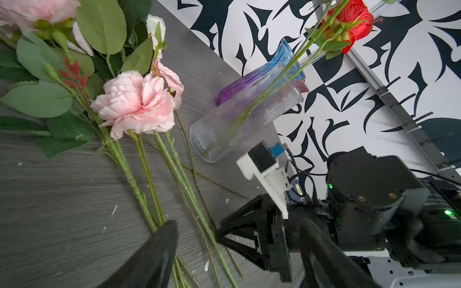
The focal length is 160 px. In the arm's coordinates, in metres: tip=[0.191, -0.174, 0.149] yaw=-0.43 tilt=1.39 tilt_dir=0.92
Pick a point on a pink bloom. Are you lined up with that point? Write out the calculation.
Pink bloom: pixel (135, 106)
Going straight down, the gripper lands at: (123, 269)
Gap right in the picture ~ -0.074 m (measured parallel to the ground, though from here the point appears right of the landing spot)
Gap up in the picture ~ 0.098 m
Picture right, in the arm's axes = (cos(yaw), sin(yaw)) = (cos(-0.43), sin(-0.43)) = (0.909, -0.417)
Picture up, in the arm's axes = (-sin(yaw), cos(yaw)) = (0.417, 0.909)
Move = gap right * picture right + gap up * picture up = -0.074 * (0.909, -0.417) + 0.098 * (0.417, 0.909) = (-0.026, 0.120) m
New position = tip + move = (0.191, -0.174) + (-0.026, 0.120) = (0.165, -0.054) m
Length of the move = sqrt((-0.026)**2 + 0.120**2) = 0.123 m
Lined up (within 0.02 m)? 0.123 >= 0.02, so no
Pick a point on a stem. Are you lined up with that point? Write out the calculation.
Stem: pixel (192, 170)
Going straight down, the gripper lands at: (123, 269)
Gap right in the picture ~ 0.050 m
Gap up in the picture ~ 0.134 m
Picture right, in the arm's axes = (cos(yaw), sin(yaw)) = (cos(-0.43), sin(-0.43)) = (0.909, -0.417)
Picture up, in the arm's axes = (-sin(yaw), cos(yaw)) = (0.417, 0.909)
Move = gap right * picture right + gap up * picture up = 0.050 * (0.909, -0.417) + 0.134 * (0.417, 0.909) = (0.101, 0.101) m
New position = tip + move = (0.191, -0.174) + (0.101, 0.101) = (0.292, -0.073) m
Length of the move = sqrt(0.101**2 + 0.101**2) = 0.143 m
Lined up (within 0.02 m)? 0.143 >= 0.02, so no
